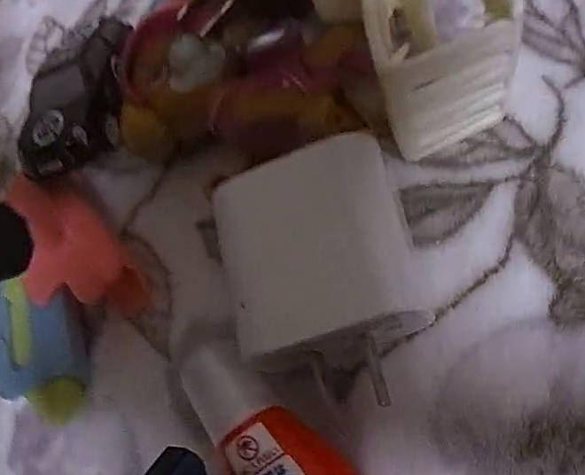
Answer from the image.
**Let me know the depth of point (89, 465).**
5.8 in

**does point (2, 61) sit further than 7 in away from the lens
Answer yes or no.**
yes

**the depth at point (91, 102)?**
6.1 in

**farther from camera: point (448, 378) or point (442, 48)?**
point (448, 378)

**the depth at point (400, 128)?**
4.6 in

